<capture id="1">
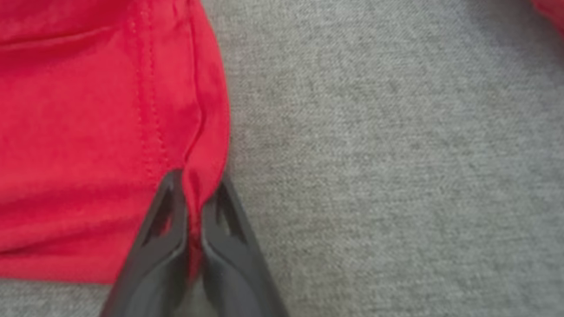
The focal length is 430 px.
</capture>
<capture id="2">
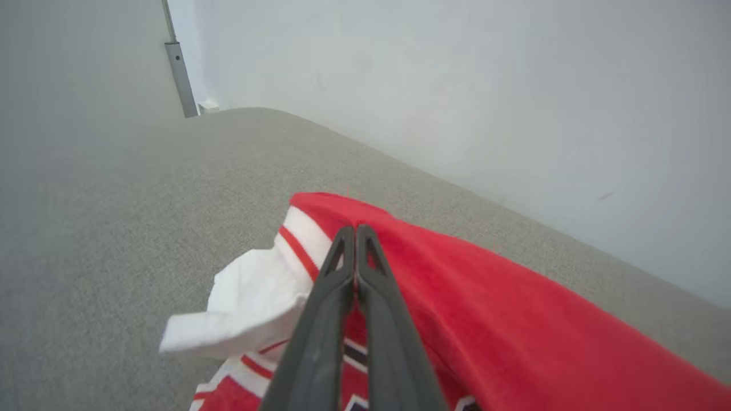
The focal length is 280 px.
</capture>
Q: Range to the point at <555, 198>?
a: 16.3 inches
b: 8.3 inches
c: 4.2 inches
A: a
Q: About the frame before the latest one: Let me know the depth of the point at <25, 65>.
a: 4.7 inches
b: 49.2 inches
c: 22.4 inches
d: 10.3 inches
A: a
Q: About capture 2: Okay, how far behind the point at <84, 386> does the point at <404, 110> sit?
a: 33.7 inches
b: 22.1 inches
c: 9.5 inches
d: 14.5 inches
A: d
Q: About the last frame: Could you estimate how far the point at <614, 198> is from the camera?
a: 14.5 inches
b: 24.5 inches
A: a
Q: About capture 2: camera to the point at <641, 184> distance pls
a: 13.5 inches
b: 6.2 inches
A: a
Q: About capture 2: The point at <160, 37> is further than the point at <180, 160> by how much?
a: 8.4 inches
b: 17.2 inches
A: b
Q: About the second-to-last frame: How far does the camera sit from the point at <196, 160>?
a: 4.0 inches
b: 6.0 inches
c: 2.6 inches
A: a
